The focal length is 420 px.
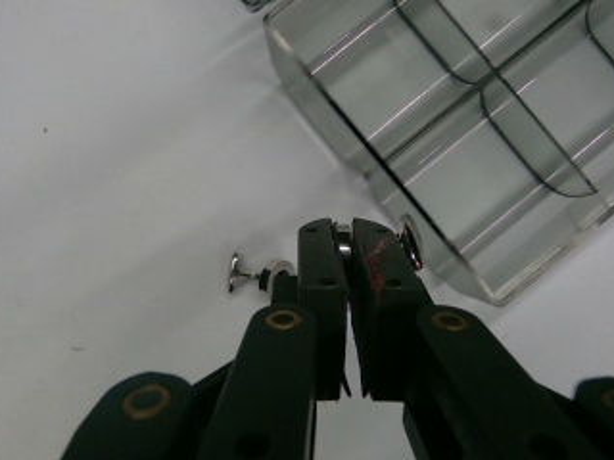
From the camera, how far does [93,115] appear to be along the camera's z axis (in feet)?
0.585

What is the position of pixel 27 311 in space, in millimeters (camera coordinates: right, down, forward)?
(-119, 35, 175)

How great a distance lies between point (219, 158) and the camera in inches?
7.03

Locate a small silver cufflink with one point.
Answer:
[340, 236]

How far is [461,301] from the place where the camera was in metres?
0.179

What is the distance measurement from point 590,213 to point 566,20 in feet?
0.279

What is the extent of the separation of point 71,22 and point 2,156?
0.066 m

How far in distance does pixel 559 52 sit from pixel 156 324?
0.210 m

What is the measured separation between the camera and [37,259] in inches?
6.92

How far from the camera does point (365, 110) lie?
0.179 meters

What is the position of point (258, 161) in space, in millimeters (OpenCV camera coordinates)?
(-21, -29, 179)

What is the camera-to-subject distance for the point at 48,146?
177mm

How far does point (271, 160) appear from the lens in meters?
0.179

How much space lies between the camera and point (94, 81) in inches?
7.04

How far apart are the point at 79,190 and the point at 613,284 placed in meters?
0.233
